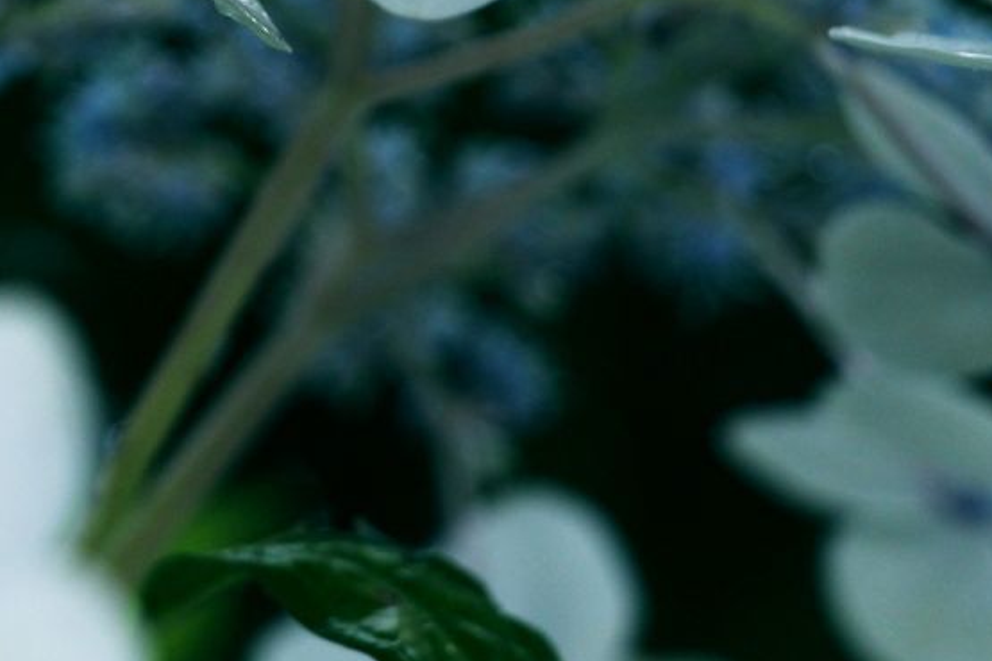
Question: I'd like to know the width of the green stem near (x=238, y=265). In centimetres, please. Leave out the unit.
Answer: 0.3

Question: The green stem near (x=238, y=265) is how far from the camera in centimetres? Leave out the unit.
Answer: 24.9

